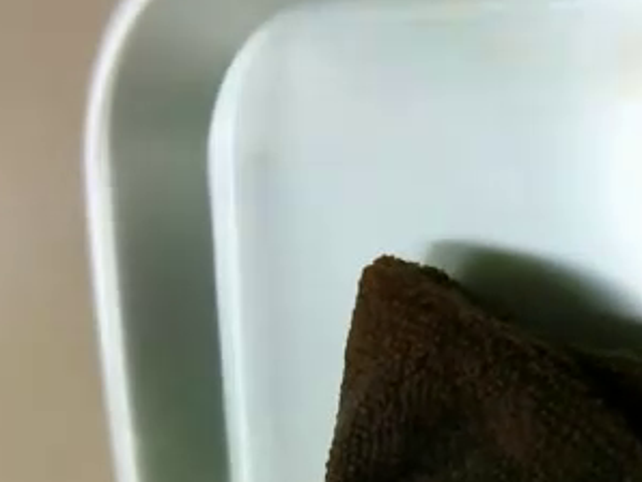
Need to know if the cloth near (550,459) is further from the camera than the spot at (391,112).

no

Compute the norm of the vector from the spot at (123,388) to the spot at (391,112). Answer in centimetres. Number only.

8.7

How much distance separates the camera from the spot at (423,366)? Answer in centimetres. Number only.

12.0

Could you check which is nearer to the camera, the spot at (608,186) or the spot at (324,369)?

spot at (608,186)

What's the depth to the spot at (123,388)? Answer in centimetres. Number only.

17.7

